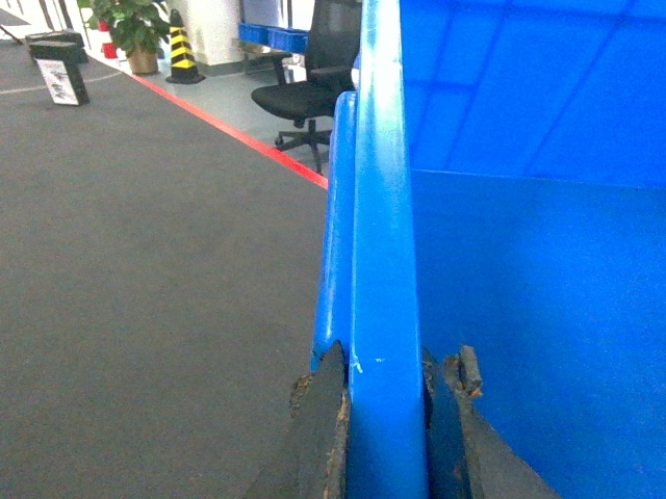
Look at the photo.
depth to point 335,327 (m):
0.09
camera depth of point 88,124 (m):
0.95
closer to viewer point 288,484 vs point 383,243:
point 288,484
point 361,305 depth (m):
0.09
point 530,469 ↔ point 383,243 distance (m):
0.05
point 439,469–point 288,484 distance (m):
0.03
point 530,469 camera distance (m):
0.07
